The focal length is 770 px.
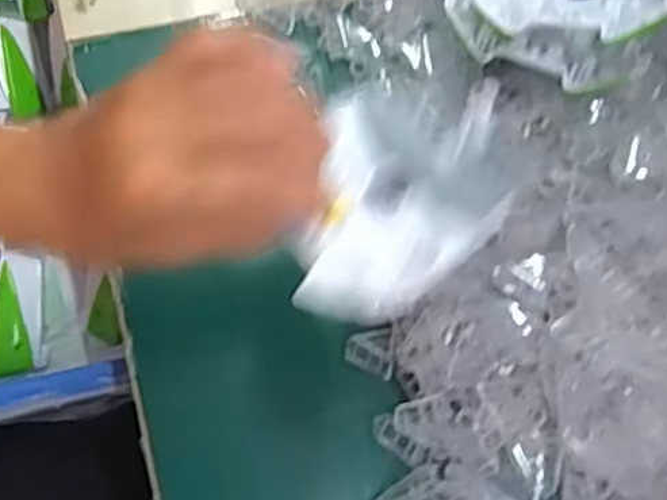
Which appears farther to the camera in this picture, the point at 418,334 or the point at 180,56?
the point at 418,334

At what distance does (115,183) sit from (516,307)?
0.685 ft

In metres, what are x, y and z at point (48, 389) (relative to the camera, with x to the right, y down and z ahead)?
(-0.165, 0.079, 0.437)

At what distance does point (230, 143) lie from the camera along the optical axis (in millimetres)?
262

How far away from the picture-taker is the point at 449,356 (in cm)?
38.2

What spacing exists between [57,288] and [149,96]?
0.339 m

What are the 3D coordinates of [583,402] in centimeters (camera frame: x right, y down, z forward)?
(11.2, 6.7, 36.8)

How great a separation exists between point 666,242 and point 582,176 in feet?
0.162

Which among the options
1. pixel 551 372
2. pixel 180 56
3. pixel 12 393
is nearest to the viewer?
pixel 180 56

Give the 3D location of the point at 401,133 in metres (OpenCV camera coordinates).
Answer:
(0.028, -0.051, 0.329)

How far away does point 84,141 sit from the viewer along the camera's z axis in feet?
0.895

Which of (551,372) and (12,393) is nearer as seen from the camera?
(551,372)

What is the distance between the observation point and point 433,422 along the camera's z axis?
15.27 inches

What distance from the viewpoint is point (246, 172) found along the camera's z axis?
26.4 centimetres

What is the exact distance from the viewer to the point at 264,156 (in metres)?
0.266

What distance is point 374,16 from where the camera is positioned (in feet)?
1.488

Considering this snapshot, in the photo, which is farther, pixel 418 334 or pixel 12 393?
pixel 12 393

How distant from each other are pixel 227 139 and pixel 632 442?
0.223 m

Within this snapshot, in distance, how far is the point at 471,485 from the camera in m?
0.384

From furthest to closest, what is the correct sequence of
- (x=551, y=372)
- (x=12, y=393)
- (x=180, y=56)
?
1. (x=12, y=393)
2. (x=551, y=372)
3. (x=180, y=56)

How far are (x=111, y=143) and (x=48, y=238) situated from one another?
0.051 meters

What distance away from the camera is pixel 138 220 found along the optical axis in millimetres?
268

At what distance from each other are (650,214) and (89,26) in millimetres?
324
